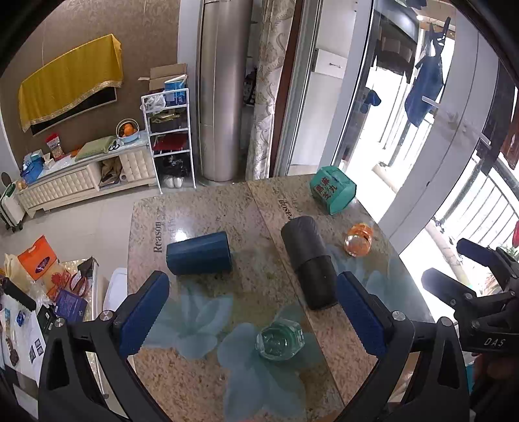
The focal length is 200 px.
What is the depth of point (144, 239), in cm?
38.9
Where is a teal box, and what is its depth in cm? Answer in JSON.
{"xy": [332, 189], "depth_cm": 44.6}
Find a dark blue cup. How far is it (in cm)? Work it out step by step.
Pixel: (198, 254)
Edges: (194, 237), (201, 274)
Span in the image = √((201 − 194)² + (274 − 237)²) = 38 px
Real span ≈ 6.5 cm
Depth = focal length × real span ÷ span in the image = 200 × 6.5 ÷ 38 = 34.2 cm
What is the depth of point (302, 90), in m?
1.164
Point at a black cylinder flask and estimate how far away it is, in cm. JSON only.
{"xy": [308, 261], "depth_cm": 32.4}
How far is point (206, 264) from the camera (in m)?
0.318
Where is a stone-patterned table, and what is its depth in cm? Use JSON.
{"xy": [207, 383], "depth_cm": 22.2}
